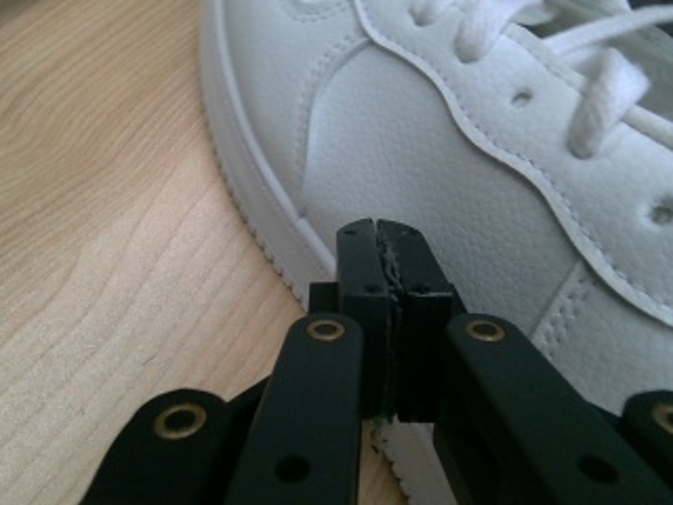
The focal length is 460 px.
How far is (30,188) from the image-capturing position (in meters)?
0.133

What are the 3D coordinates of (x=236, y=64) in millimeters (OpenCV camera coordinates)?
(-32, -60, 145)

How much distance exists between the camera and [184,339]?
0.131 metres

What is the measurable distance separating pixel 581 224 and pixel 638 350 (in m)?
0.025

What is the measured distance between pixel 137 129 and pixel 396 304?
0.373 feet

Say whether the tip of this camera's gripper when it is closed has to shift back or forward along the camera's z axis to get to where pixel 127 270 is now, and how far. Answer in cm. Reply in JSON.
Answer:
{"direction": "forward", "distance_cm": 2.2}

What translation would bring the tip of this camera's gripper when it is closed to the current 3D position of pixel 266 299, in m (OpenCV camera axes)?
(-0.030, 0.013, 0.031)

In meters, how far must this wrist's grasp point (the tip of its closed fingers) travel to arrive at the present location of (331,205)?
0.020

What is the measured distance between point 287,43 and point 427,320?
0.094 m

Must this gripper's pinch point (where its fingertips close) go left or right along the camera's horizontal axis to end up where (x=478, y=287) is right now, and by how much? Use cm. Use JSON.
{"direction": "right", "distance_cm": 2.2}

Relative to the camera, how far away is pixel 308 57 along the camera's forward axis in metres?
0.125

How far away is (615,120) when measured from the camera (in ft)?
0.297

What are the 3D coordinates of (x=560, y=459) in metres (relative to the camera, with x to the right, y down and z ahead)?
(0.024, 0.023, 0.050)

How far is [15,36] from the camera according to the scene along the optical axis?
14.8 cm

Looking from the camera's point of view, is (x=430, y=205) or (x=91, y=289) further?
(x=91, y=289)

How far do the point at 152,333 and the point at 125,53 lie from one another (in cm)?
10.0

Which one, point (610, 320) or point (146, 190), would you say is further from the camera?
point (146, 190)

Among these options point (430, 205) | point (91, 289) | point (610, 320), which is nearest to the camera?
point (610, 320)

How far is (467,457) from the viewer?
7.0 centimetres

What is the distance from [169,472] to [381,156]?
0.085 m

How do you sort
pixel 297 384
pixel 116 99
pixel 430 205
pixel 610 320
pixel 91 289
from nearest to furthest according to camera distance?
1. pixel 297 384
2. pixel 610 320
3. pixel 430 205
4. pixel 91 289
5. pixel 116 99

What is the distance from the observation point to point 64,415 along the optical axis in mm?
116

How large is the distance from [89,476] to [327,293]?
81 millimetres

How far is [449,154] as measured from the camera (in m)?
0.102

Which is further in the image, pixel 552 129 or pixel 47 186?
pixel 47 186

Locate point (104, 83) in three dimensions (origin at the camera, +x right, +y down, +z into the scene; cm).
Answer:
(-7.8, -5.7, 15.2)

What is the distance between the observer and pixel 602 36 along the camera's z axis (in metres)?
0.107
